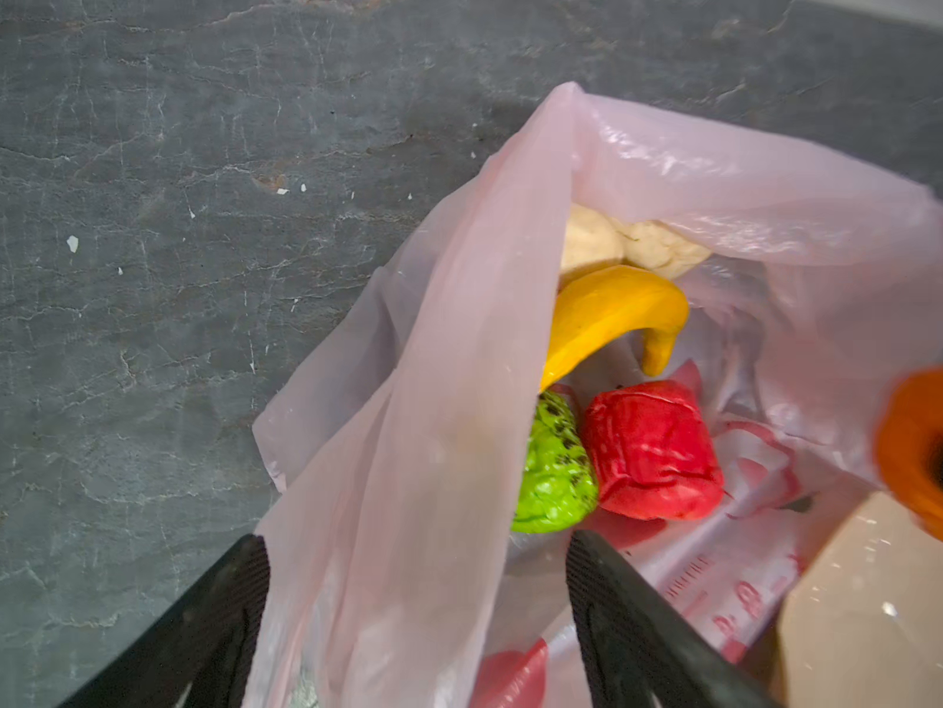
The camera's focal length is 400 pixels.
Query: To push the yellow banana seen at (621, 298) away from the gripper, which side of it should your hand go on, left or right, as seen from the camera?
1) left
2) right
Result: 1
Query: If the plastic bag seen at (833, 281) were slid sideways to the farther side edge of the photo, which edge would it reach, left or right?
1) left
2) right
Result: 1
